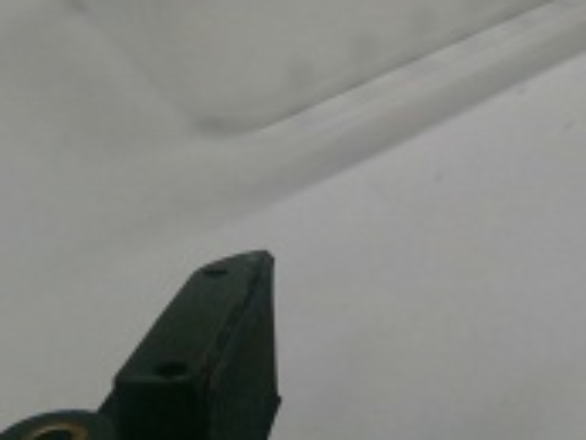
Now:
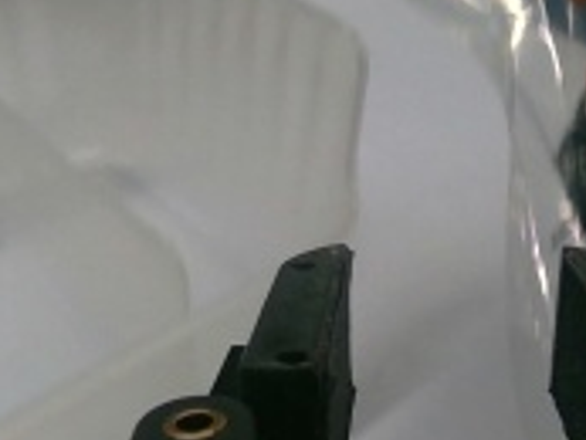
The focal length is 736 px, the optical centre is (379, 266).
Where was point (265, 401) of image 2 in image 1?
on the gripper
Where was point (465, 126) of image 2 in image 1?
out of view
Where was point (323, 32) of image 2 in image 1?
out of view
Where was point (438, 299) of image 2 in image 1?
out of view
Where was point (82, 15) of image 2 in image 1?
out of view
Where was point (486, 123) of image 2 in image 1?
out of view
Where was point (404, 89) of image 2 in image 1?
out of view
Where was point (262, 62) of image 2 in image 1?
out of view
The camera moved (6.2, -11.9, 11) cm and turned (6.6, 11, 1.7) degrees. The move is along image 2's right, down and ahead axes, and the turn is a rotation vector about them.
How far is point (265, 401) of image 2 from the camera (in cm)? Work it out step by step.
In image 1: it moves with the camera, so can't triangulate
Depth ≈ 7.8 cm
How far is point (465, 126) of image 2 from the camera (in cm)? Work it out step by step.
In image 1: out of view, so can't triangulate
Depth ≈ 34.5 cm
